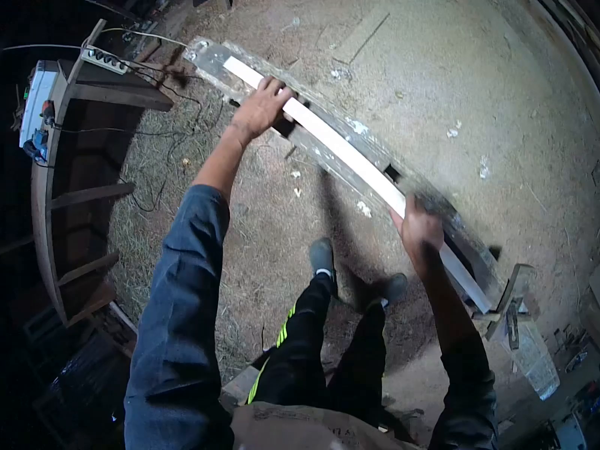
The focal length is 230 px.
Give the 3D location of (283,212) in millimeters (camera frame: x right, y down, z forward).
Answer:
(-78, -62, 1124)

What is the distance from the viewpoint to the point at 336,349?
1.227 meters

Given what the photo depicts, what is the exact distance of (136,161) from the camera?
1224mm

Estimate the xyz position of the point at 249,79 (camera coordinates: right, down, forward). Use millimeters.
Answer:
(-119, -330, 440)

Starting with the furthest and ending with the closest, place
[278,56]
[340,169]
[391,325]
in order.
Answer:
[391,325] > [278,56] > [340,169]

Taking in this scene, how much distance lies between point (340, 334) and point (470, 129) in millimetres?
1262

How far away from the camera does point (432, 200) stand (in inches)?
18.58

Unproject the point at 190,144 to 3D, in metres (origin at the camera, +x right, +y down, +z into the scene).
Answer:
(-0.606, -0.444, 1.122)

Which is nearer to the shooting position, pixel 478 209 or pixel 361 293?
pixel 478 209

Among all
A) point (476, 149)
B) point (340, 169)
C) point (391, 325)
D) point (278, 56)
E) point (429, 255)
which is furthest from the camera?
point (391, 325)

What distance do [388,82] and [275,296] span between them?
1.234 m

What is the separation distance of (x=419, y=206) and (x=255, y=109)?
1.221 ft

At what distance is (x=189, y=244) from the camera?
10.11 inches

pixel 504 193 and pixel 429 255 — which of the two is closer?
pixel 429 255

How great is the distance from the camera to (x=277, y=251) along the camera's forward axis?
1.181m

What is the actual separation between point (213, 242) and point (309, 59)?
3.334 ft

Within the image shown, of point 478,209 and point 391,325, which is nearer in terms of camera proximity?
point 478,209

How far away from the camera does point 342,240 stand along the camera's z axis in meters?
1.095

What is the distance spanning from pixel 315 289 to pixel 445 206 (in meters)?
0.667

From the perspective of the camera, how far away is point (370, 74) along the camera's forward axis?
32.42 inches

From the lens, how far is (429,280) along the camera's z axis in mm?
359

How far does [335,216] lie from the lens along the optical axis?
107.8 cm

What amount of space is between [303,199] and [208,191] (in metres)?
0.802
